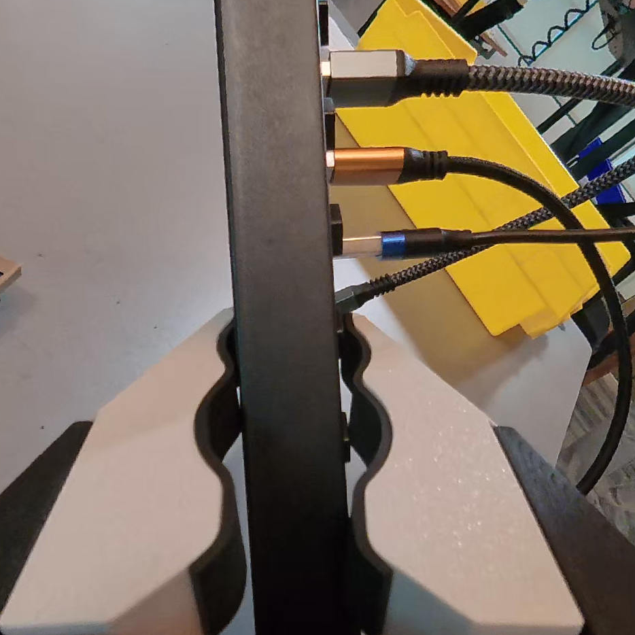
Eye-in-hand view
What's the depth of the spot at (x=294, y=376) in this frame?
approximately 10.6 centimetres
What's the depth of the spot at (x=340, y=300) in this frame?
approximately 15.4 centimetres
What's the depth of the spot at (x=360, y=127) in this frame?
approximately 49.6 centimetres
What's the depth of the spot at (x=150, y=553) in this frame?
approximately 6.8 centimetres
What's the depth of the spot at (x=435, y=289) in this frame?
approximately 42.9 centimetres
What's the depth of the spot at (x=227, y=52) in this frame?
approximately 11.0 centimetres
